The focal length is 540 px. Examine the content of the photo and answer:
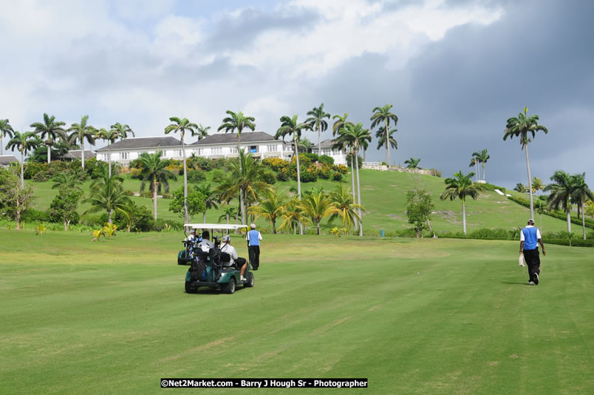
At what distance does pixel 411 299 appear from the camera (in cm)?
1430

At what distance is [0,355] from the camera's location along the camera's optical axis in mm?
8289

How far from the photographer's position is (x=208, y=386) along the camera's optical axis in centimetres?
666

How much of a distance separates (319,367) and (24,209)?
6875cm

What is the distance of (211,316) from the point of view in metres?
12.1

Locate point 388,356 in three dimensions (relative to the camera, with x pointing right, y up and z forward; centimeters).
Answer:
(136, -235, 793)

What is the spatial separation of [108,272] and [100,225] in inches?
2196

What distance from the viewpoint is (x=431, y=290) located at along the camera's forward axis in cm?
1620

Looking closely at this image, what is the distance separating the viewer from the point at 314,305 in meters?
13.6

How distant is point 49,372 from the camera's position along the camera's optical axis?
7.36 metres

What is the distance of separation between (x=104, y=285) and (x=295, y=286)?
6.83m

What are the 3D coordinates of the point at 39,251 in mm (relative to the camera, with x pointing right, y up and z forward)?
(-18329, -3813, 38125)

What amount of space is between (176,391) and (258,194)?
6193cm

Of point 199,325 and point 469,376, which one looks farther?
point 199,325

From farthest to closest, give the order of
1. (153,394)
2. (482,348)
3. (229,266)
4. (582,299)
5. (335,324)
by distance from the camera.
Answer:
(229,266) > (582,299) > (335,324) > (482,348) > (153,394)

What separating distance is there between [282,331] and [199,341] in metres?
1.65

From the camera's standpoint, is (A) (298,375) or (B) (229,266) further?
(B) (229,266)

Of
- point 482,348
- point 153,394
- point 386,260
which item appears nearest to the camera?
point 153,394

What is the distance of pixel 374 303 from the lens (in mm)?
13711

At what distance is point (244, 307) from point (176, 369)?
6057 mm

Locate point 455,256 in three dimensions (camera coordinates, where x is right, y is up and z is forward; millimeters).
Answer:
(11984, -4442, 40500)

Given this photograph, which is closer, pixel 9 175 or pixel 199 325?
pixel 199 325

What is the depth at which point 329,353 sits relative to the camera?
820 cm
